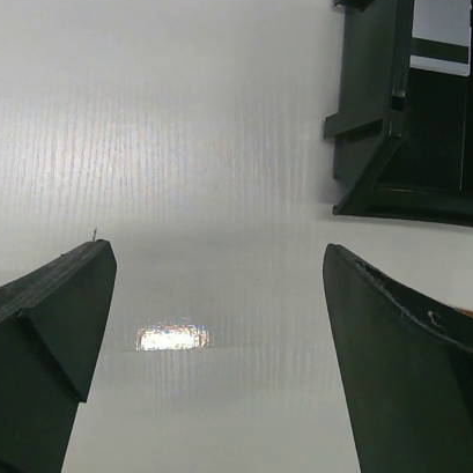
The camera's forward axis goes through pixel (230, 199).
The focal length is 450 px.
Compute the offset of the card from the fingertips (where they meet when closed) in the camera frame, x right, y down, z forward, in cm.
(14.9, -13.4, 15.9)
